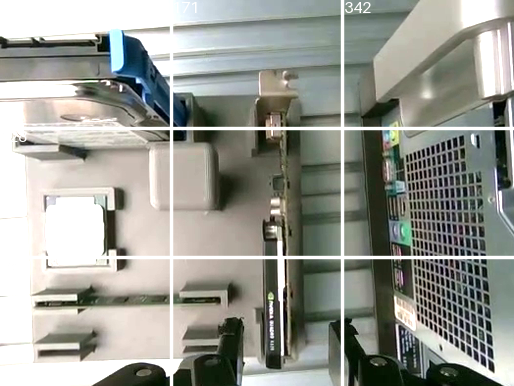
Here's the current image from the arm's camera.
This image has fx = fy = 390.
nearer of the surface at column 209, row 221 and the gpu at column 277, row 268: the gpu at column 277, row 268
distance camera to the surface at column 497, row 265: 16.1 cm
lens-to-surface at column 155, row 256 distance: 30.6 cm
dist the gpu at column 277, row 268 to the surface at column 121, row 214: 14.5 cm
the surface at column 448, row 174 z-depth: 20.0 cm
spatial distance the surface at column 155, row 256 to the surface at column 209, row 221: 5.1 cm
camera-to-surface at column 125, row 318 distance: 30.4 cm
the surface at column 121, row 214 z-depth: 30.7 cm
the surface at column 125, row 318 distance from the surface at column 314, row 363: 15.8 cm
